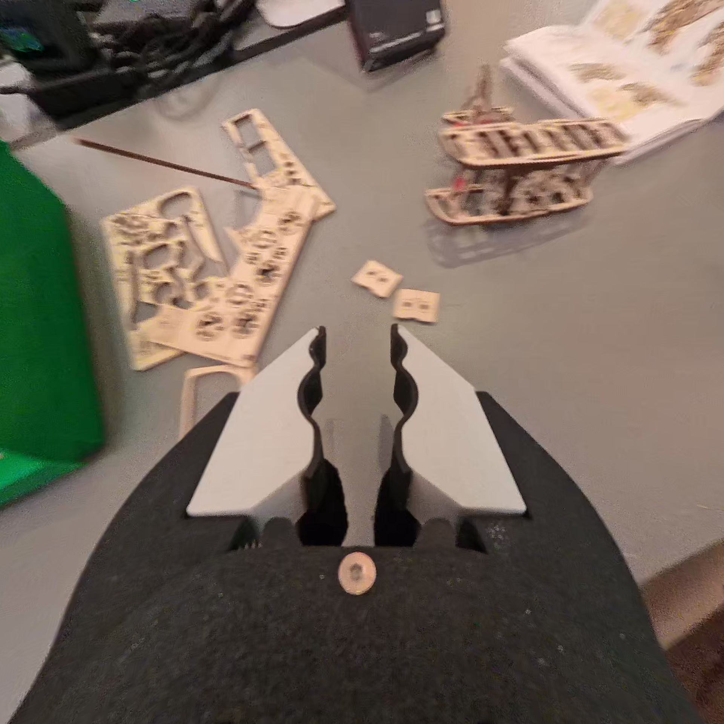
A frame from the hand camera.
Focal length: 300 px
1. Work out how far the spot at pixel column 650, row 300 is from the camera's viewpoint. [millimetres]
214
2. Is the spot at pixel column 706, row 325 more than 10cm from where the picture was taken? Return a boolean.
True
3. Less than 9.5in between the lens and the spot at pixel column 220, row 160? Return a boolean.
False
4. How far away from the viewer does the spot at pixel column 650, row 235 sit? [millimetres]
231
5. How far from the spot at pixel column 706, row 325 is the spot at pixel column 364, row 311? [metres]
0.234
